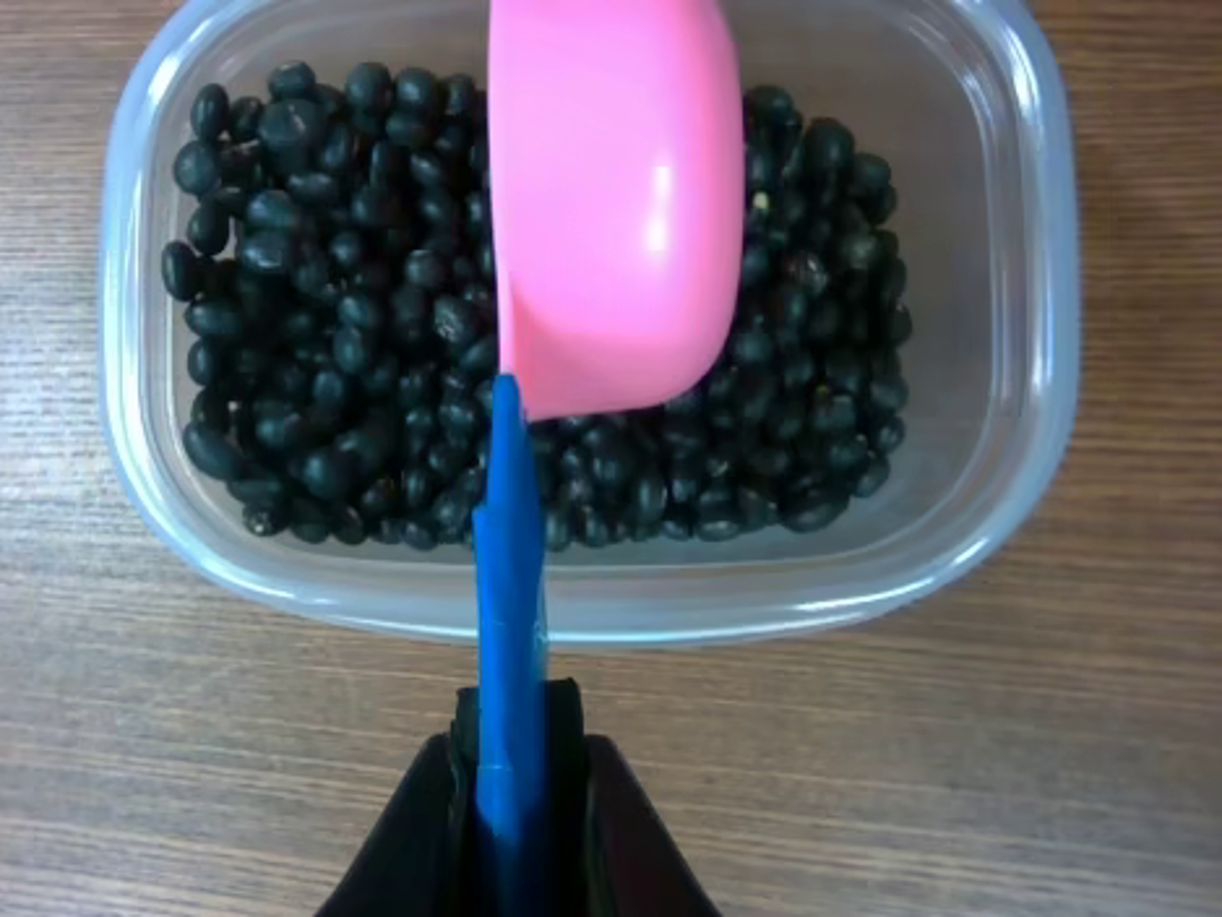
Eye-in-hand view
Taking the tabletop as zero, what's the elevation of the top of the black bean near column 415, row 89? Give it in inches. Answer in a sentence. It reaches 2.4 in.
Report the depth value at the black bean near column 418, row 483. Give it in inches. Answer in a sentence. I'd estimate 6.3 in.
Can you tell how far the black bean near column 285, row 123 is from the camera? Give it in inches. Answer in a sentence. Its depth is about 5.9 in.
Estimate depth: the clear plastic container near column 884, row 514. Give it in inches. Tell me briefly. 6.1 in.
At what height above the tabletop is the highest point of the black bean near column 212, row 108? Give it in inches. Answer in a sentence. Its top is 2.8 in up.
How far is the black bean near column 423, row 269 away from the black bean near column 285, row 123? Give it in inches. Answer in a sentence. It's about 1.4 in.
